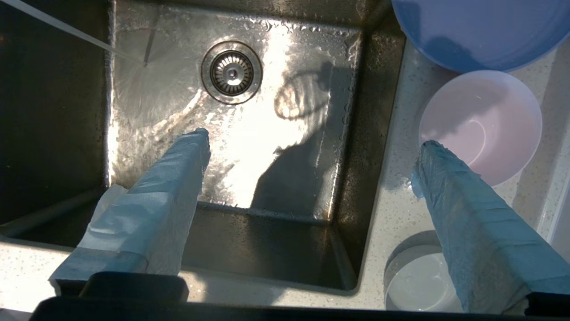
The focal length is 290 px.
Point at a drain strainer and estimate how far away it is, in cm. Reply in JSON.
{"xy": [230, 63], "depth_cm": 55.1}
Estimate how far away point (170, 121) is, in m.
0.572
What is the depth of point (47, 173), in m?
0.460
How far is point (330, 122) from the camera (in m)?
0.550
